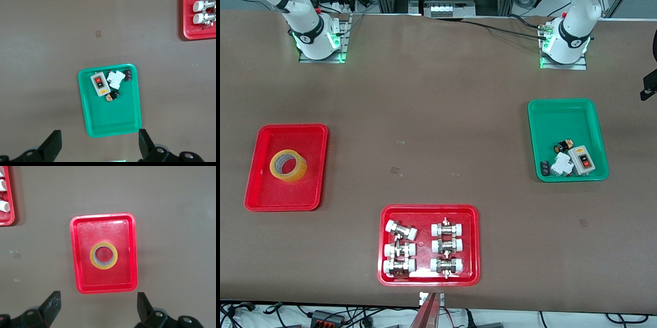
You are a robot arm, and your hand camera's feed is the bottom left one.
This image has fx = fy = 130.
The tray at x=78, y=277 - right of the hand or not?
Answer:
nope
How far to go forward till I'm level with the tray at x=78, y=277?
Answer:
about 39.1 centimeters
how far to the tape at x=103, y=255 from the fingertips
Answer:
about 41.5 centimeters
